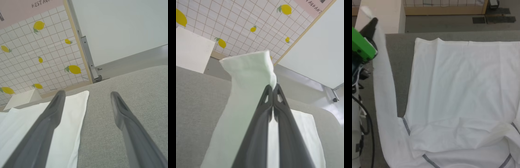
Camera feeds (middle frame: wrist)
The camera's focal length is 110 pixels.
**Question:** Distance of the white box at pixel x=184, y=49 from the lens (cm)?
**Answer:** Maybe 59.6 centimeters.

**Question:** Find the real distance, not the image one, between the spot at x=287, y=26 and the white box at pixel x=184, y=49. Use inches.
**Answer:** Best guess: 22.6 inches.

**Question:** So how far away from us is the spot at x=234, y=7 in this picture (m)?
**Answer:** It's about 0.578 meters away.

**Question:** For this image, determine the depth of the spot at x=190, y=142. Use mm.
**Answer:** 239 millimeters or so.

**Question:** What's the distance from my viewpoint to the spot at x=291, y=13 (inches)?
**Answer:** 23.7 inches from the camera.

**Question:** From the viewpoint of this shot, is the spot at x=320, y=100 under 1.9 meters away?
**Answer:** yes

